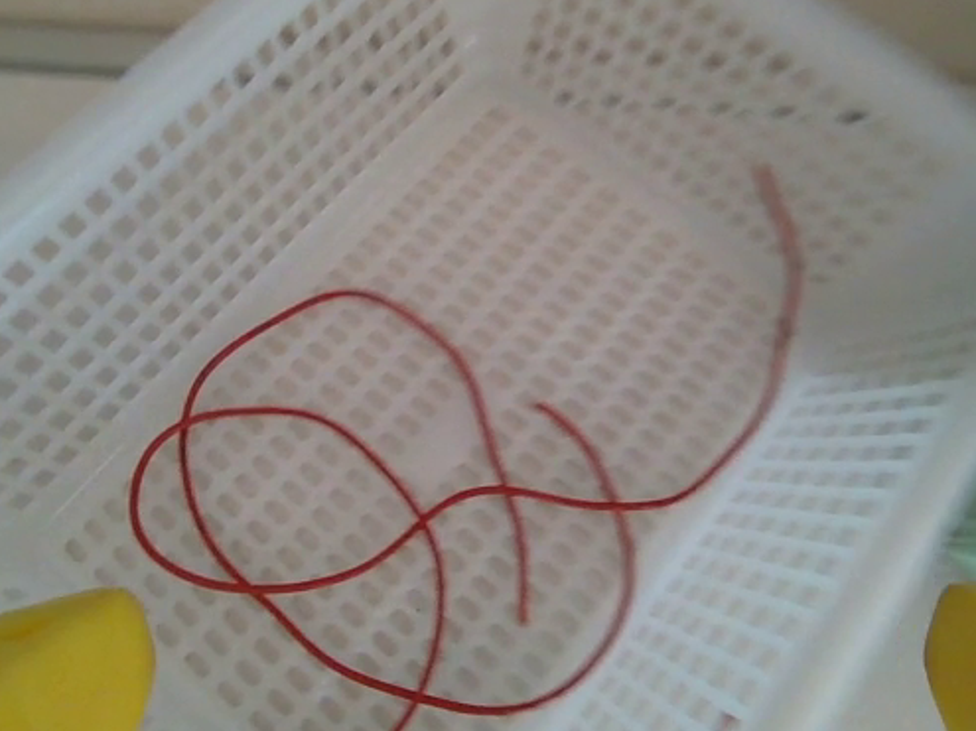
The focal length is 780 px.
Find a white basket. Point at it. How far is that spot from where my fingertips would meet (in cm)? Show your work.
Where the fingertips would meet: pixel (536, 628), depth: about 9.4 cm
White basket: pixel (497, 93), depth: about 35.2 cm
Forward = object depth - fingertip depth = 35.2 - 9.4 = 25.8 cm
Right of the fingertips: about -1.3 cm
Down from the fingertips: about -14.7 cm
Distance = sqrt(forward^2 + right^2 + down^2) = sqrt(25.8^2 + (-1.3)^2 + (-14.7)^2) = 29.7 cm
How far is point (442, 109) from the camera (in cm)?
34.6
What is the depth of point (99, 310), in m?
0.262
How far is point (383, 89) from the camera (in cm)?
31.4
